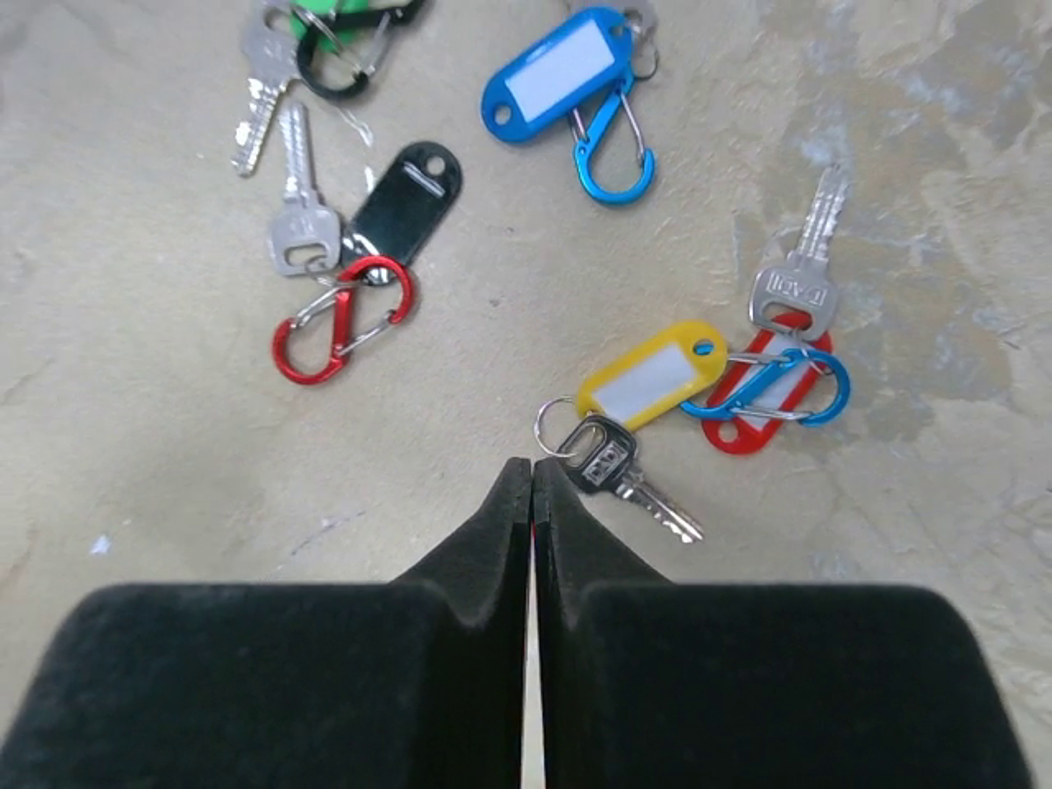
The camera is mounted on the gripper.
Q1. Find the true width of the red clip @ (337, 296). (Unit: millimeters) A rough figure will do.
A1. 20 millimeters

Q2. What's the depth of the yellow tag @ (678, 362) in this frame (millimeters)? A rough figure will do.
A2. 191 millimeters

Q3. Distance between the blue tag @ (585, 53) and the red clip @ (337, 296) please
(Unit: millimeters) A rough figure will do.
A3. 101 millimeters

